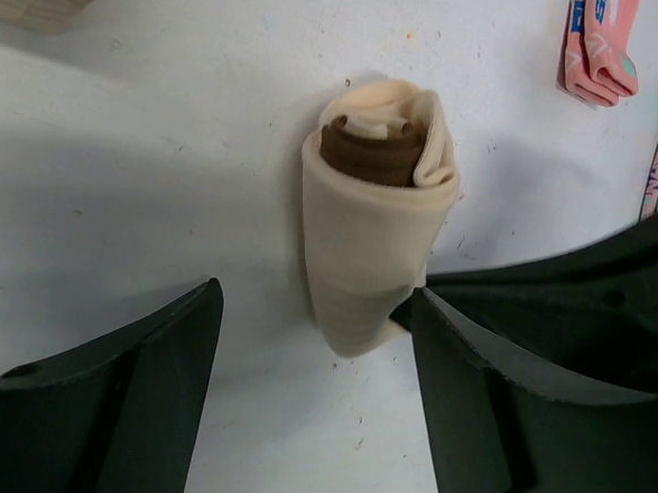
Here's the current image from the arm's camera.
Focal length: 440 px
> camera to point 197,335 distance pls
around 12.3 cm
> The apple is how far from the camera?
I don't see an apple.
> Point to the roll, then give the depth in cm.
374,229, 13.8 cm
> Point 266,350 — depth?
around 17.9 cm
